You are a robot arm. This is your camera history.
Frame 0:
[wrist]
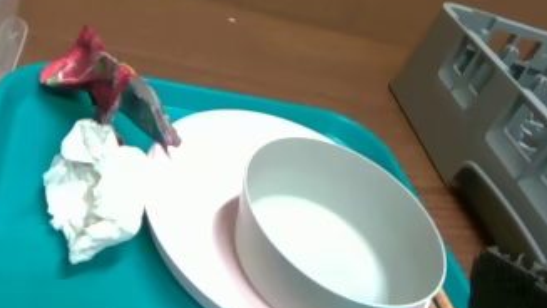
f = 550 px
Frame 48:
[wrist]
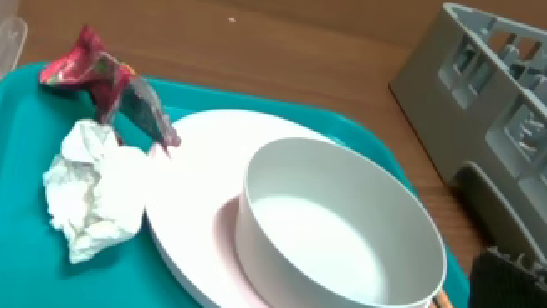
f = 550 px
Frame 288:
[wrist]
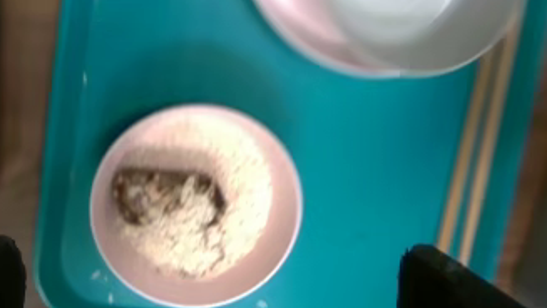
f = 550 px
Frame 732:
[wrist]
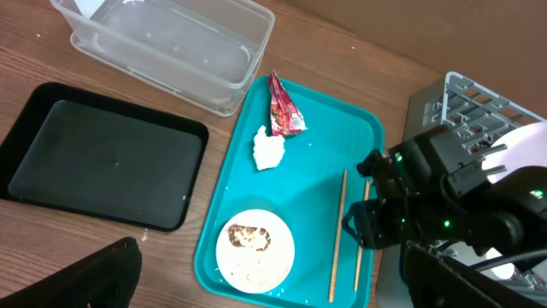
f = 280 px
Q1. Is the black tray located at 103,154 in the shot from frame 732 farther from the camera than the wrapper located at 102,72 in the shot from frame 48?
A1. Yes.

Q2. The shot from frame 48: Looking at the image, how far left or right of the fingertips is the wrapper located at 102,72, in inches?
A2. left by 2.6

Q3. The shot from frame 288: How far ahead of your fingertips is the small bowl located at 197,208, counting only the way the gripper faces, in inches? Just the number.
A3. 7.4

